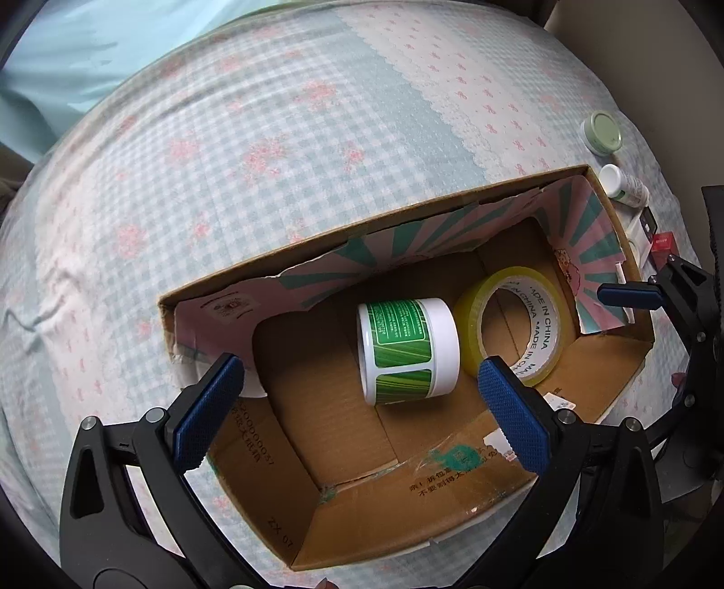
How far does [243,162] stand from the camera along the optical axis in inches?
9.84

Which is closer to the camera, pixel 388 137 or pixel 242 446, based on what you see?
pixel 242 446

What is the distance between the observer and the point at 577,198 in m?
0.184

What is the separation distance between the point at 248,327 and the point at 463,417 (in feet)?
0.622

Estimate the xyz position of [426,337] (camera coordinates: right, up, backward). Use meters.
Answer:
(0.038, -0.033, -0.158)

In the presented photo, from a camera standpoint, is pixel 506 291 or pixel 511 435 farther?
pixel 506 291

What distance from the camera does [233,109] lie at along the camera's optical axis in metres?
0.265

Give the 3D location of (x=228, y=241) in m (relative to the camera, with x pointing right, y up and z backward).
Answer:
(-0.121, 0.036, -0.232)

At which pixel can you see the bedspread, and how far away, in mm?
(271, 158), 252 mm

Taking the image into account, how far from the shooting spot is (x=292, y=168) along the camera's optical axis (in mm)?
251

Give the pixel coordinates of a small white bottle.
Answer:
(626, 183)

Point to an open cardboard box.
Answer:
(452, 494)

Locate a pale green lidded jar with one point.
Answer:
[602,132]

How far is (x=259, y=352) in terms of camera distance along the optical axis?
0.674 ft

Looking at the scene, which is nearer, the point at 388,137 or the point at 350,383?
the point at 350,383

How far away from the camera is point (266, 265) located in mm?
139

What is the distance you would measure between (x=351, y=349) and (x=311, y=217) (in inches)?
4.69

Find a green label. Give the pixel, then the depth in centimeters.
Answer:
[407, 351], 15.5 centimeters

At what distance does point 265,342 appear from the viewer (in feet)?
0.681

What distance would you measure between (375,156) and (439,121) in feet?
0.324

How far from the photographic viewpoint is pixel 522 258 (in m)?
0.239

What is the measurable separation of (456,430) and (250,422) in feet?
0.524
